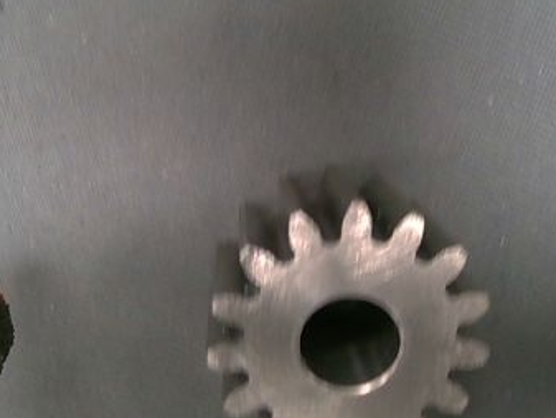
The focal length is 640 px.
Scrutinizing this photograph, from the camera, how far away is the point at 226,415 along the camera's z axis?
0.12m

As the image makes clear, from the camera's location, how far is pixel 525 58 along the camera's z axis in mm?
109

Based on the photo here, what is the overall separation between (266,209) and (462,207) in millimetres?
35

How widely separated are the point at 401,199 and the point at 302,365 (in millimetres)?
39

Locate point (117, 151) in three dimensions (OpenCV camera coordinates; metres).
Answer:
(-0.027, -0.010, 0.108)

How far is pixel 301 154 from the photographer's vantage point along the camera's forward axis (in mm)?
111

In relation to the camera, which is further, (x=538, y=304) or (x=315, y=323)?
(x=538, y=304)

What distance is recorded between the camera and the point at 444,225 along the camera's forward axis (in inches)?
4.56

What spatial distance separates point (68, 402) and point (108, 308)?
2.0 cm

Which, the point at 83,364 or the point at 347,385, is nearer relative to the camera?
the point at 347,385

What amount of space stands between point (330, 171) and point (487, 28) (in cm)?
3.6

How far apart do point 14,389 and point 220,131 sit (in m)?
0.06

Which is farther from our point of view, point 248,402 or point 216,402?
point 216,402

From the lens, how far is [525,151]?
0.11m

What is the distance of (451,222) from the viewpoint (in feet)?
0.38

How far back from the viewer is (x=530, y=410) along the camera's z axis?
0.13 meters

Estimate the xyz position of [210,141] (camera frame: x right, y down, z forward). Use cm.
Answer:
(-1.2, -1.2, 10.9)

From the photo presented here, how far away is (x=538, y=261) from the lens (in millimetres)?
119

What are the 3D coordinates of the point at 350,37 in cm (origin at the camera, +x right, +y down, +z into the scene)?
(1.2, -2.9, 10.6)

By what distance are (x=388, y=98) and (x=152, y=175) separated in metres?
0.04

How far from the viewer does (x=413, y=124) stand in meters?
0.11
